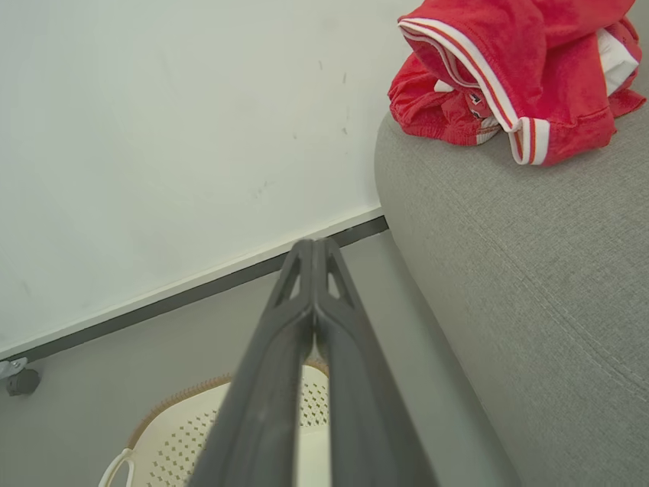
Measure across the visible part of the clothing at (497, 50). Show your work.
Physical size ≈ 16.7 cm
Opposite edges: (413, 50), (640, 50)
Apparent size = 640 − 413 = 227 px
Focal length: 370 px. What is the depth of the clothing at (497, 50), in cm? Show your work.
Depth = focal length × physical size / apparent size = 370 × 16.7 / 227 = 27.2 cm
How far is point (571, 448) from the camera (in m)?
0.223
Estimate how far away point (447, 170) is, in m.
0.364
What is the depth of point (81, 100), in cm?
58.9
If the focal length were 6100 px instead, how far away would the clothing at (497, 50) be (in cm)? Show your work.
Depth = focal length × physical size / apparent size = 6100 × 16.7 / 227 = 448.8 cm
